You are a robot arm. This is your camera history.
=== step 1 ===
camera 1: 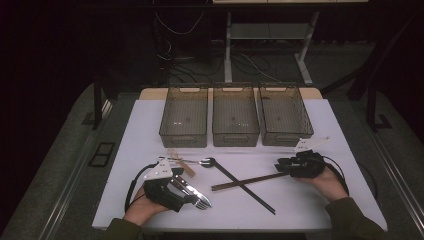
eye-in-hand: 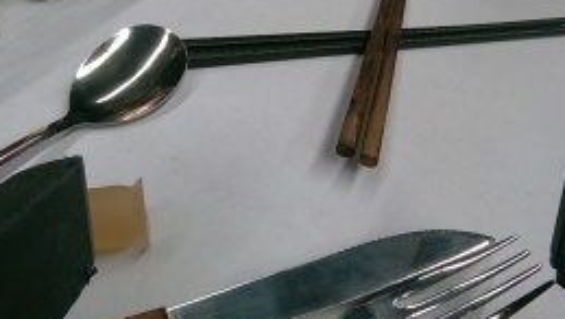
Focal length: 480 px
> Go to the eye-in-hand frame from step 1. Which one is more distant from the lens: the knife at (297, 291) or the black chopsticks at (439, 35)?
black chopsticks
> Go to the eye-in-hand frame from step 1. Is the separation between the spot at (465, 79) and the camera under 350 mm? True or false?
true
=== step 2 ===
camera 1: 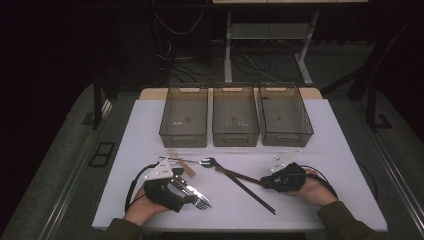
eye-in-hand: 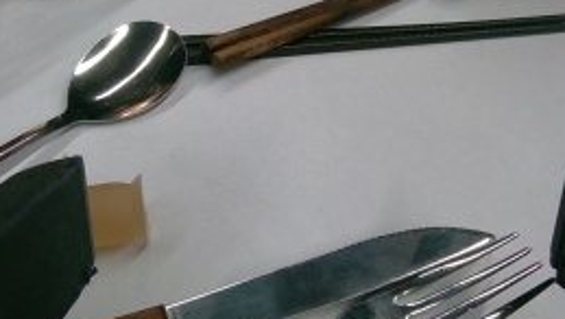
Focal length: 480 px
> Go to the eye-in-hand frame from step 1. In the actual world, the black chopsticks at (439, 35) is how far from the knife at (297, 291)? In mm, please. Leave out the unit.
161
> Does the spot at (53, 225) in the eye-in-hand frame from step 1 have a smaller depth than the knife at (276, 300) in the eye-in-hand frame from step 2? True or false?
true
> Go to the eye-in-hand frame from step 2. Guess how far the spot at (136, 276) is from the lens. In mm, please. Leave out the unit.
137
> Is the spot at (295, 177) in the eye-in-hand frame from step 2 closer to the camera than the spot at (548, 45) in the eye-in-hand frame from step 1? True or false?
true
